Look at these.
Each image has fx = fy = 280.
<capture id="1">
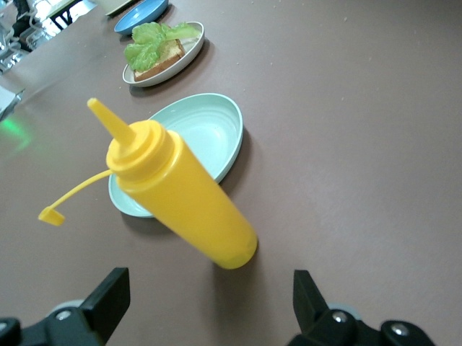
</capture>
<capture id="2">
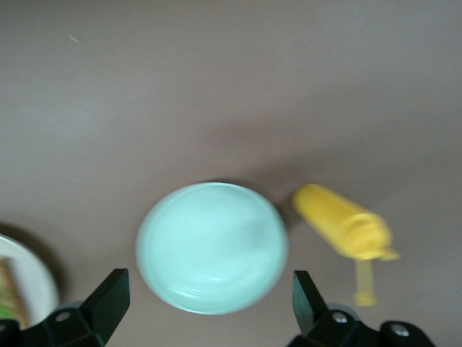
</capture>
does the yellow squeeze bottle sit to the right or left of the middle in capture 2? Right.
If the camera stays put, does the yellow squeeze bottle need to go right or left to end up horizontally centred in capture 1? Right.
